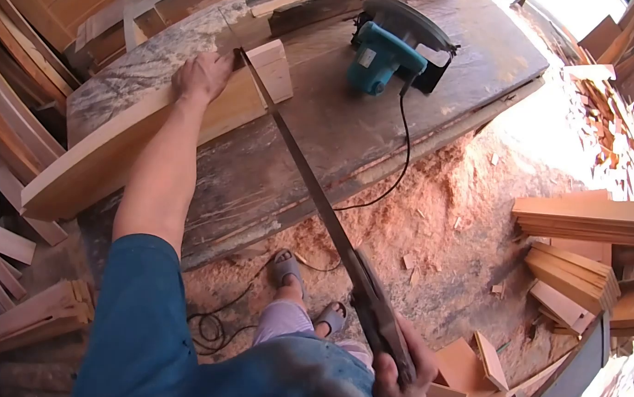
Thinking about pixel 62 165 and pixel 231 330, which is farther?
pixel 231 330

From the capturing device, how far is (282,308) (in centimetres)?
73.8

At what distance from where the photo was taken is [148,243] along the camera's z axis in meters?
0.218

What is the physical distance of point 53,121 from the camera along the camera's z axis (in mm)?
1128

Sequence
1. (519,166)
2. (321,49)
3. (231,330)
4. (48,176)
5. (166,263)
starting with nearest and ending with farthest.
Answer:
1. (166,263)
2. (48,176)
3. (321,49)
4. (231,330)
5. (519,166)

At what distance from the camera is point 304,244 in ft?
4.403

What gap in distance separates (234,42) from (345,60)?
30.7 centimetres

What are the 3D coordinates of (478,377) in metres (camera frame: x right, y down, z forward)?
(0.825, 0.869, 1.016)

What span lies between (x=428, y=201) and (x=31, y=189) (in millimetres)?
1556

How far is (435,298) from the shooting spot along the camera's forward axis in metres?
1.310

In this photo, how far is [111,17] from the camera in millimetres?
913

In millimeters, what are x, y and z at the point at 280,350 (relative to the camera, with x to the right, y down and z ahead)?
(-49, 232, 385)

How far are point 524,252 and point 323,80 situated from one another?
1572mm

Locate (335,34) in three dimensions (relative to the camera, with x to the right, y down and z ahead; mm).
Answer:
(60, -426, 653)

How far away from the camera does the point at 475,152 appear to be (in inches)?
57.30

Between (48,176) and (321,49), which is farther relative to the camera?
(321,49)

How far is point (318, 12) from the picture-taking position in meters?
0.623

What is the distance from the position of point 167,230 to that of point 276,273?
1093mm

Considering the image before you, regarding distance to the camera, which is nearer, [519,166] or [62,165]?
[62,165]

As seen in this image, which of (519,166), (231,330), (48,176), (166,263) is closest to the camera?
(166,263)

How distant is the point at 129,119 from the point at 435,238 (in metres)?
1.395

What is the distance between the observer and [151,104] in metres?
0.421

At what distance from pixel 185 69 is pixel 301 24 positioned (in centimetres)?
37.7
